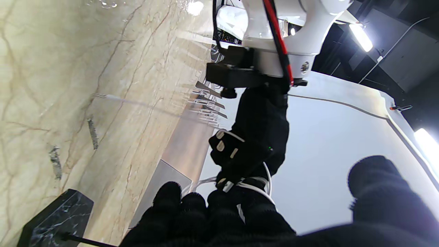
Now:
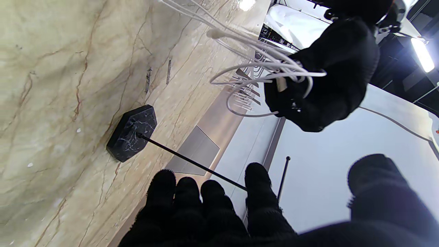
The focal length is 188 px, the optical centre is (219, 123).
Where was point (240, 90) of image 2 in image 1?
[203, 105]
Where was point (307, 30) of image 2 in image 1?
hidden
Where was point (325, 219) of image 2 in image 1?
[315, 228]
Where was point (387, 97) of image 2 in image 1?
[341, 84]
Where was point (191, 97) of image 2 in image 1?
[143, 140]
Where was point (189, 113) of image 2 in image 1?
[145, 156]
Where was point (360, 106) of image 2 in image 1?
[322, 98]
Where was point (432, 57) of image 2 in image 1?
[370, 38]
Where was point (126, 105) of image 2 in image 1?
[24, 213]
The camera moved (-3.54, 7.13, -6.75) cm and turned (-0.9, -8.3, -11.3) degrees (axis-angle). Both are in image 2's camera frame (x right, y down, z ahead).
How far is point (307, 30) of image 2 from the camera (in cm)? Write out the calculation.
In image 1: hidden, so can't triangulate
Depth by eye ≈ 393.1 cm
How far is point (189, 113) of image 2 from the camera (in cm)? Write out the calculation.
In image 1: (145, 156)
Lens distortion: small
Without the rotation = (145, 156) rotated by (0.9, 8.3, 11.3) degrees = (170, 140)
Shift in y = 140 − 113 = 27 px
Pixels from centre = 140 − 123 = 17 px
Depth = (focal length × move down − pixels from centre × move ahead) ÷ shift = (188 × 7.13 − 17 × (-6.75)) ÷ 27 = (1340.44 − (-114.75)) ÷ 27 = 1455.19 ÷ 27 = 53.9 cm
